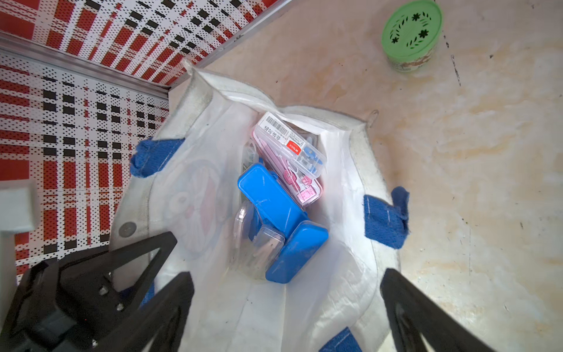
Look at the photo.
Prompt: How far from the camera would you say the blue-strapped white canvas bag seen at (200, 100) is?
Response: 19.5 centimetres.

Prompt: does the gripper's pointing line pass within 5 centimetres of the blue-strapped white canvas bag seen at (200, 100)
Yes or no?
Response: No.

